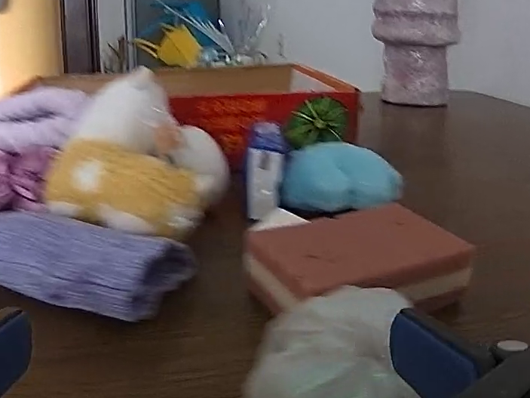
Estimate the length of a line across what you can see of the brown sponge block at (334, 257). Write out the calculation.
True size ≈ 12.0 cm
Endpoints: (242, 261), (475, 253)
Apparent size = √((475 - 242)² + (261 - 253)²) = 233 px
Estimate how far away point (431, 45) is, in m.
0.78
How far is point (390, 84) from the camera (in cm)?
82.9
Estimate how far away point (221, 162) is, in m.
0.39
